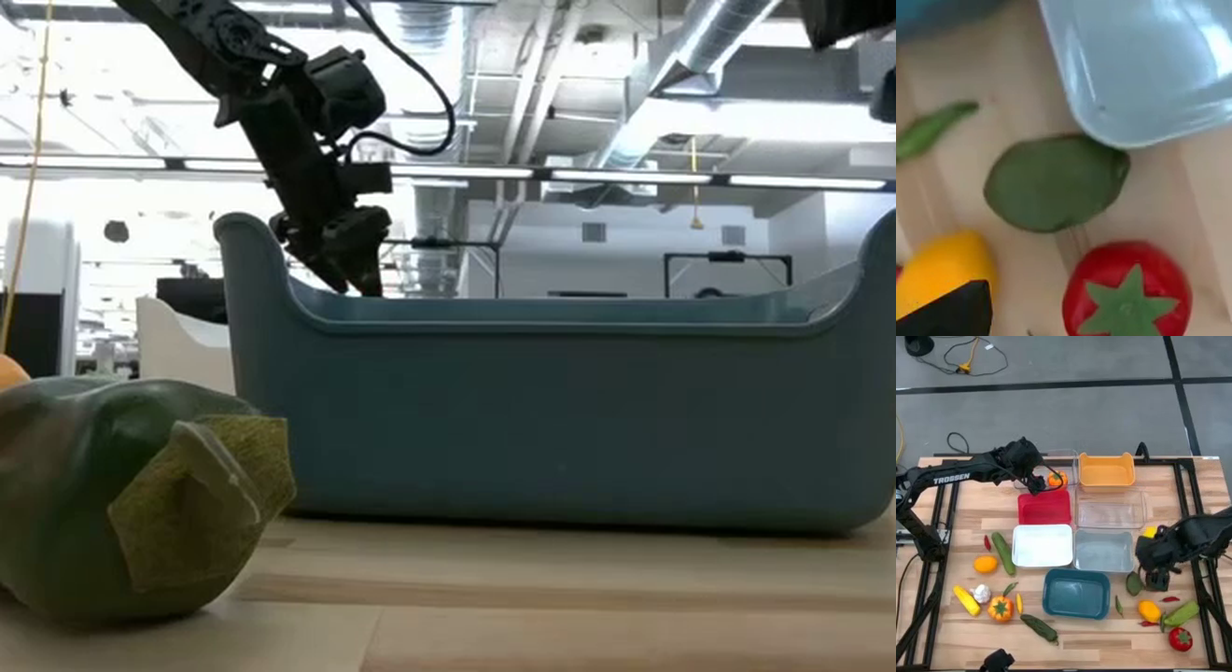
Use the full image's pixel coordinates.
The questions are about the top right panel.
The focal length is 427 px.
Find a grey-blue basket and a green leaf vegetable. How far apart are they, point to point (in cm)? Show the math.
Grey-blue basket: at (1230, 55), depth ≈ 22.4 cm
Green leaf vegetable: at (1057, 183), depth ≈ 20.6 cm
Gap in the image plane ≈ 11.3 cm
Depth gap = 22.4 − 20.6 = 1.8 cm
Straight-line distance = √(gap in the image plane² + depth gap²) = √(11.3² + 1.8²) = 11.4 cm
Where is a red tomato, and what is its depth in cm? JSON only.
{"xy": [1126, 303], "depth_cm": 20.1}
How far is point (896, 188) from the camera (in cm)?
25.8
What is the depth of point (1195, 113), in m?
0.231
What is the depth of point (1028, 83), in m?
0.238
